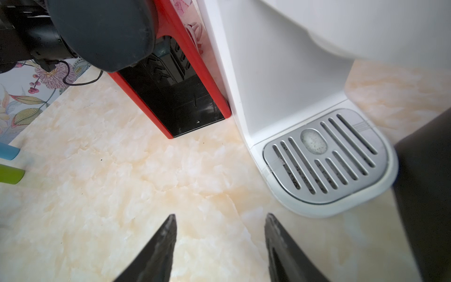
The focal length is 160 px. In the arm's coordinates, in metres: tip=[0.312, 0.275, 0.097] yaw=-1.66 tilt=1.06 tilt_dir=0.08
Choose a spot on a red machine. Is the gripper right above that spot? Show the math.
Red machine: pixel (175, 105)
Spot straight below the gripper: (245, 233)
Error right in the picture ≈ -0.096 m
Error up in the picture ≈ 0.167 m
Picture right, in the arm's axes = (cos(yaw), sin(yaw)) = (cos(-1.66), sin(-1.66)) = (-0.089, -0.996)
Picture up, in the arm's axes = (-sin(yaw), cos(yaw)) = (0.996, -0.089)
Move = error right × picture right + error up × picture up = -0.096 × (-0.089, -0.996) + 0.167 × (0.996, -0.089) = (0.175, 0.081) m
Goal = tip + move = (0.312, 0.275) + (0.175, 0.081) = (0.487, 0.356) m
Length of the move = √(0.175² + 0.081²) = 0.193 m
Lined up (within 0.02 m)? 0.193 ≥ 0.02, so no
